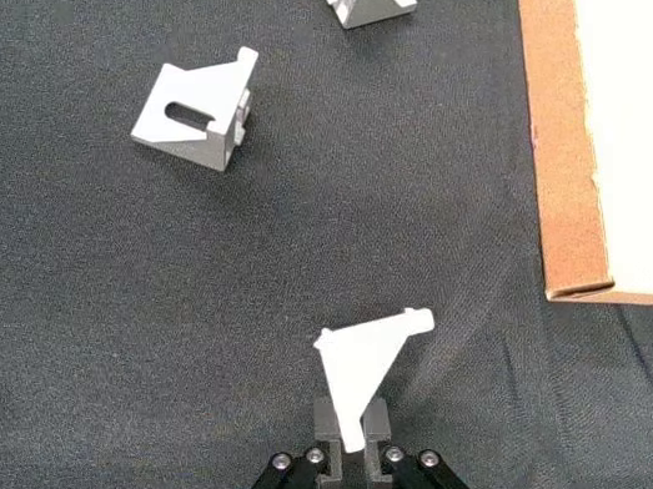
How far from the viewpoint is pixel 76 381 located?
0.177 m

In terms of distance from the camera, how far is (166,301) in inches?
7.49

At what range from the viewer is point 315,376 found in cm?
19.7

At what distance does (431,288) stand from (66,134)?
16.5 cm

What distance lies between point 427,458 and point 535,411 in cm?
10.5

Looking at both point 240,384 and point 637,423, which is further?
point 637,423

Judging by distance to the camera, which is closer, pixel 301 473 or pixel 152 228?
pixel 301 473

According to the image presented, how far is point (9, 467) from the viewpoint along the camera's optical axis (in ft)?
0.548

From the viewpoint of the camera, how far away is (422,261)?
0.716 feet

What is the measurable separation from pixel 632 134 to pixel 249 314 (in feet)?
0.719

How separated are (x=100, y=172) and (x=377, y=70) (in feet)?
0.436

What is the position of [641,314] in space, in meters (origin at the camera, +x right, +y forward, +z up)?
(0.151, 0.239, -0.034)

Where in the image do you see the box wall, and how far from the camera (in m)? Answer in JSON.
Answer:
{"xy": [557, 132], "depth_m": 0.227}

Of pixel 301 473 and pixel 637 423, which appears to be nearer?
pixel 301 473

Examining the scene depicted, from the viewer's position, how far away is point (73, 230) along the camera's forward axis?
0.188 m

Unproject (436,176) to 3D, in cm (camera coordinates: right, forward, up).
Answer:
(5.1, 22.8, 3.1)

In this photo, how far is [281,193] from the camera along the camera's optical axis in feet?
0.688

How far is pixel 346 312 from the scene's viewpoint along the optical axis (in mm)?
205
